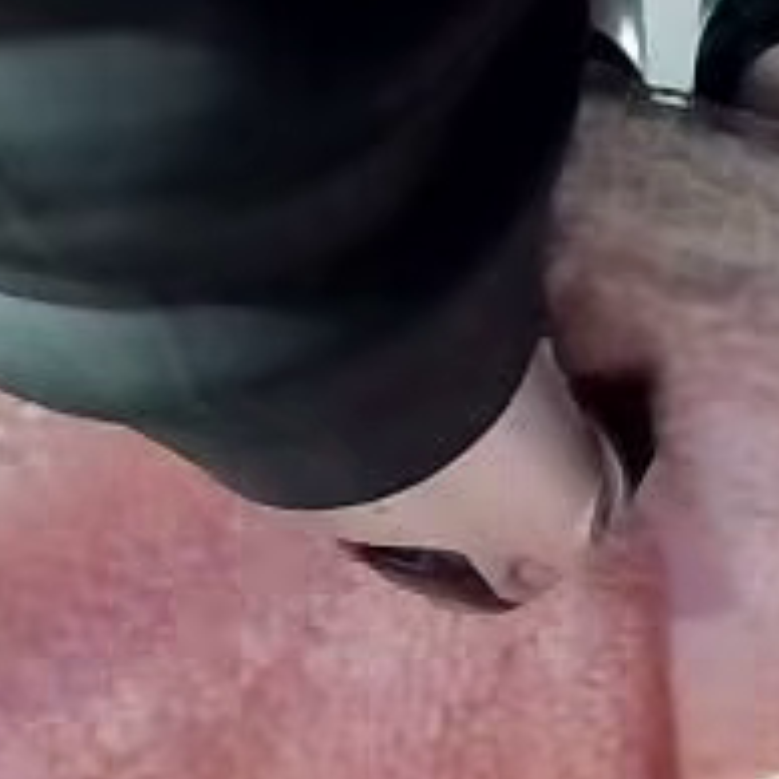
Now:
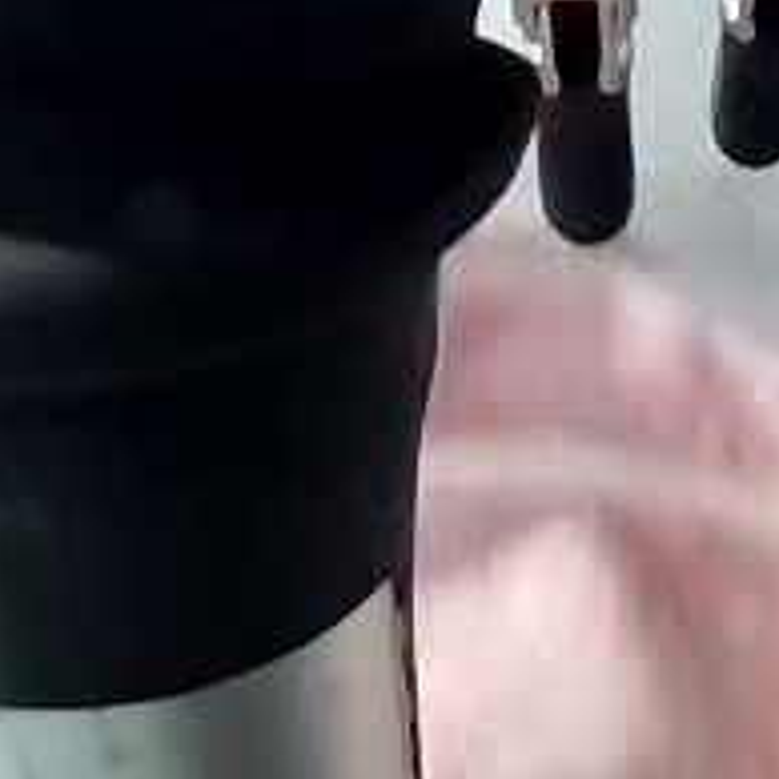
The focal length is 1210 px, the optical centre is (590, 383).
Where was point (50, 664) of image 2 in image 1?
on the gripper
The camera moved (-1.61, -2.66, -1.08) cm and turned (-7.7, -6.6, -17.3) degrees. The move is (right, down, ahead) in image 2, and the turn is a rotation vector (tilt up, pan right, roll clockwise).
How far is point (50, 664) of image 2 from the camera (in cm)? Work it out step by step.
Same point in image 1: it moves with the camera, so can't triangulate
Estimated depth ≈ 5.8 cm
